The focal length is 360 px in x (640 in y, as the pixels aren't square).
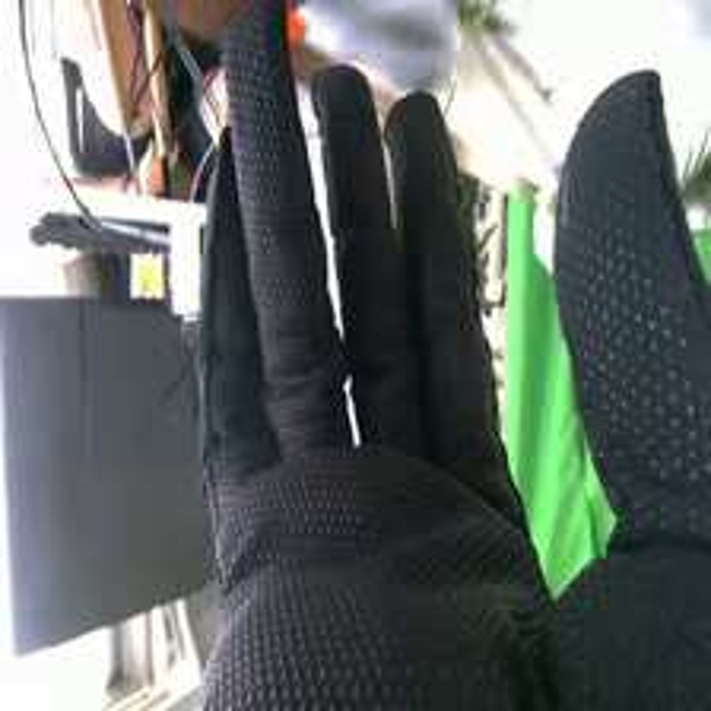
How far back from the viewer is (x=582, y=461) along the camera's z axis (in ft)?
4.41

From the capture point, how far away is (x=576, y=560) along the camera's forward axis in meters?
1.37

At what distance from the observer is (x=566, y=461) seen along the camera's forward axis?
4.545ft

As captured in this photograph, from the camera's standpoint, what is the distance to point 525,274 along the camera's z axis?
128.3 cm

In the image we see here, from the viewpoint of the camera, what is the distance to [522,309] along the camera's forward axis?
1311 millimetres

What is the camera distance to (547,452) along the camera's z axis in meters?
1.44

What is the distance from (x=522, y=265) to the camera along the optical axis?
4.213ft

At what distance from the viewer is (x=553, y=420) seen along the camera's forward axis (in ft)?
4.64
